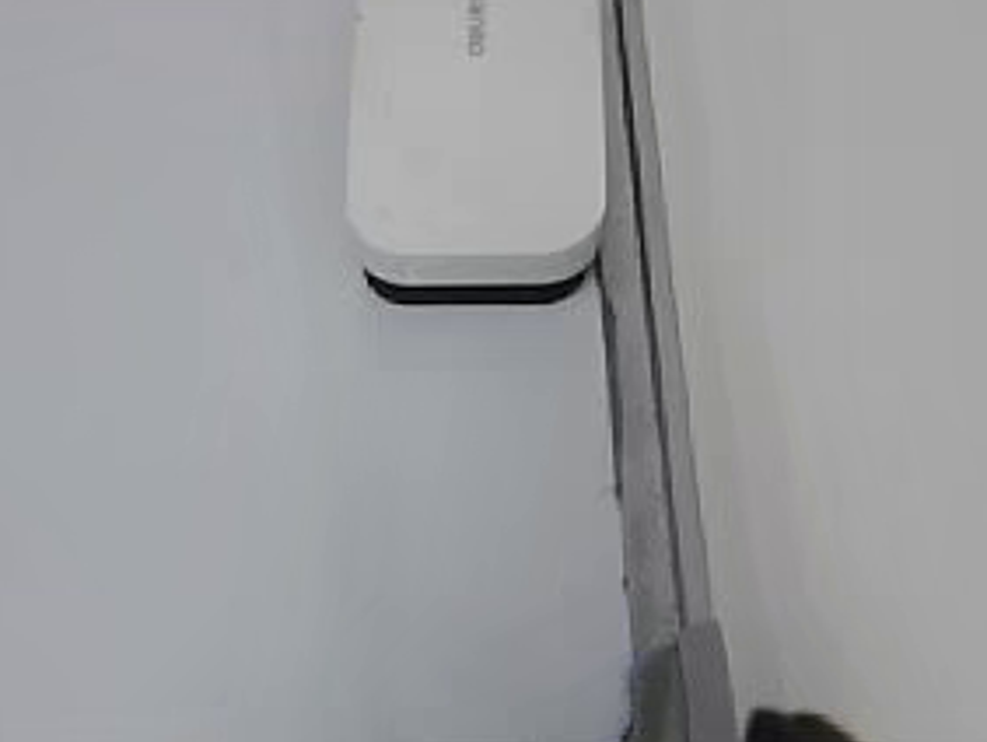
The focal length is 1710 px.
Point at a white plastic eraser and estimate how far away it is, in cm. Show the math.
Pixel: (474, 110)
Edges: (351, 94), (603, 94)
Span in the image = 603 - 351 = 252 px
Physical span ≈ 6.6 cm
Distance from the camera = focal length × physical span / span in the image = 1710 × 6.6 / 252 = 44.8 cm
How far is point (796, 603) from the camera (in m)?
0.373
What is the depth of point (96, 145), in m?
0.461
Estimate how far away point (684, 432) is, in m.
0.395
